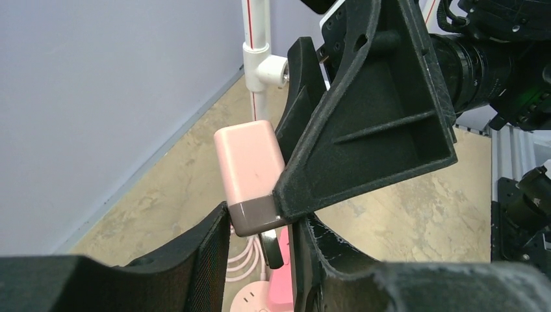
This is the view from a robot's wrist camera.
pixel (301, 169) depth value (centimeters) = 11
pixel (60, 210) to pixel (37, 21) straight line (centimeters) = 32
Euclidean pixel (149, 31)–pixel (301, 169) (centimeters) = 58
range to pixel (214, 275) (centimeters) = 7
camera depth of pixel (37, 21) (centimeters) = 39
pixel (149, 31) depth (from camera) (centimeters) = 55
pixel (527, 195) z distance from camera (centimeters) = 47
